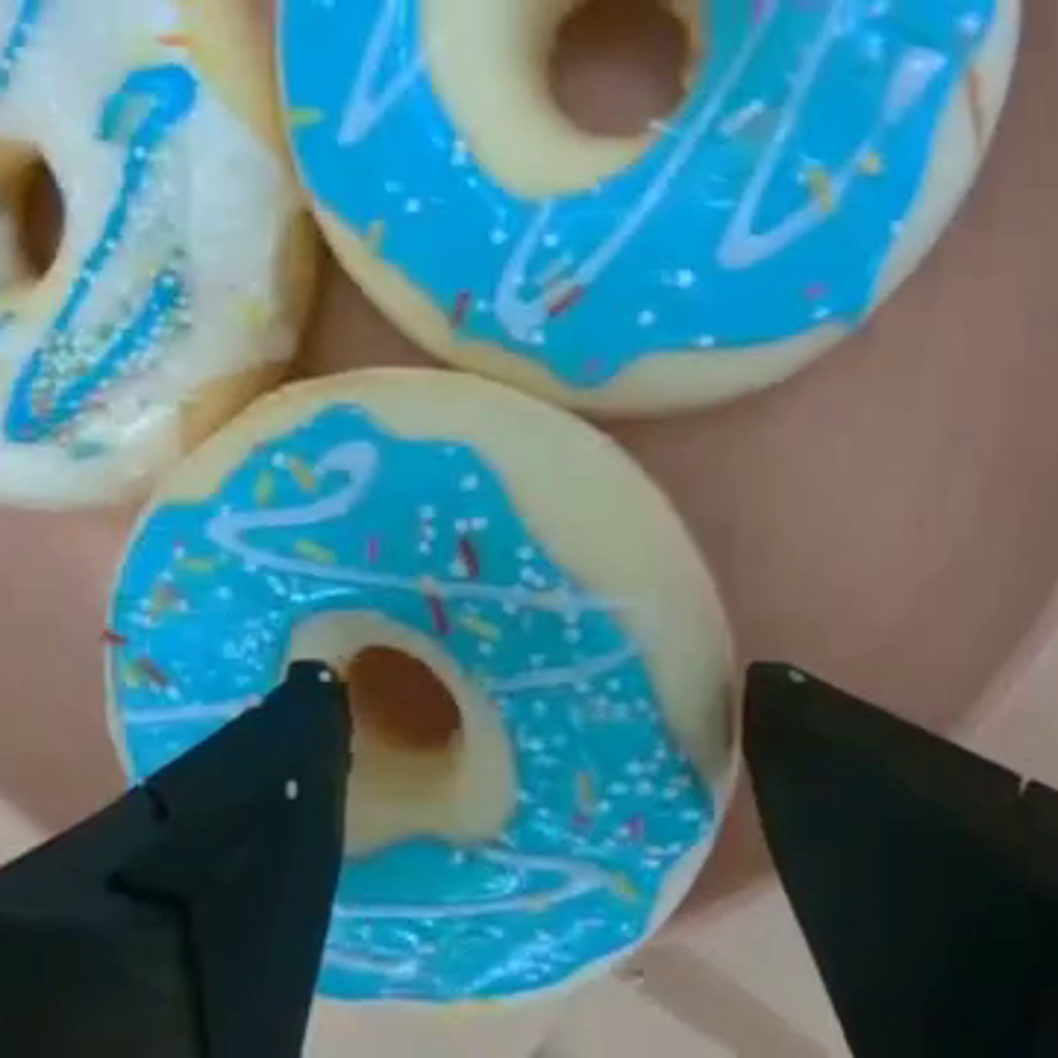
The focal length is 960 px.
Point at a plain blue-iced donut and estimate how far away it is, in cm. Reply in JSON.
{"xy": [648, 160], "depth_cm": 10.1}
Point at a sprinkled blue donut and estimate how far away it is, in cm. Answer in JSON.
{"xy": [412, 706], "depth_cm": 11.5}
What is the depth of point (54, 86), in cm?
11.2
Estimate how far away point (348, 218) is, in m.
0.108
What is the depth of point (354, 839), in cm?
11.1
